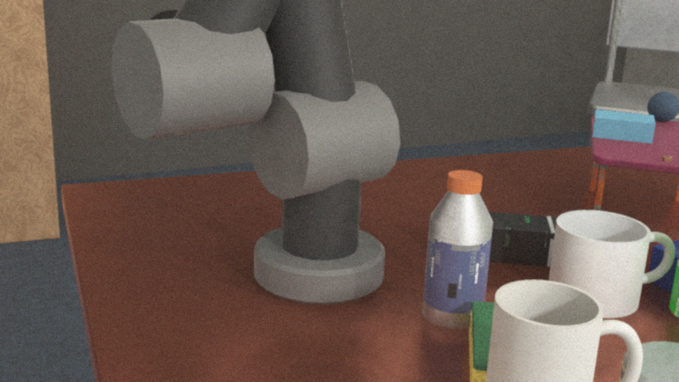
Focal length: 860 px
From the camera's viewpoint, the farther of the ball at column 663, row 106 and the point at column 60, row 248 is the point at column 60, row 248.
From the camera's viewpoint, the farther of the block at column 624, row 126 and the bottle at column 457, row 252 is the block.
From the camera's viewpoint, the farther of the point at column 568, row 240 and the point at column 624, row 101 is the point at column 624, row 101.
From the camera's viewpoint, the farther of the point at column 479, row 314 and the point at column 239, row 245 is the point at column 239, row 245.
